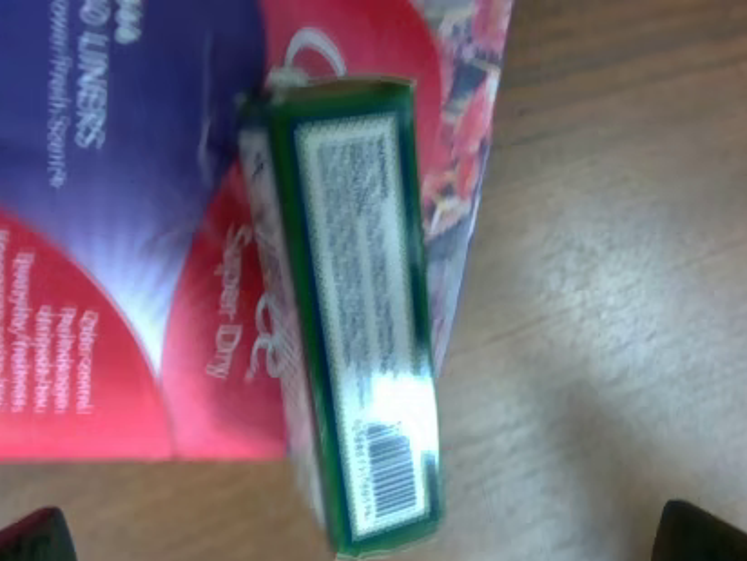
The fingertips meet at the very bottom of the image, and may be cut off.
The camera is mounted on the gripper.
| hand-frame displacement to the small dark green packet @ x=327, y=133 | 0 inches left, 2 inches up, 1 inch forward |
